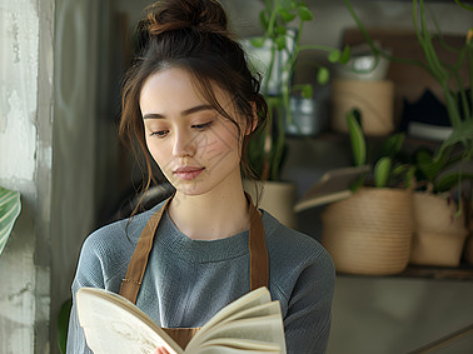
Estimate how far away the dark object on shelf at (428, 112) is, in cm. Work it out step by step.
Endpoints: (399, 125), (451, 125)
True size ≈ 17.6 cm
Size in pixels = 451 − 399 = 52 px
Focal length ≈ 580 px
Distance from the camera = focal length × true size ÷ size in pixels = 580 × 17.6 ÷ 52 = 196.3 cm
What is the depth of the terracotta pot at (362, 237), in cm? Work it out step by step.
Endpoints: (322, 231), (413, 231)
True size ≈ 27.3 cm
Size in pixels = 413 − 322 = 91 px
Distance from the camera = focal length × true size ÷ size in pixels = 580 × 27.3 ÷ 91 = 174.0 cm
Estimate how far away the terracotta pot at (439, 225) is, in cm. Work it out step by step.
Endpoints: (438, 195), (438, 266)
True size ≈ 22.3 cm
Size in pixels = 266 − 195 = 71 px
Distance from the camera = focal length × true size ÷ size in pixels = 580 × 22.3 ÷ 71 = 182.2 cm
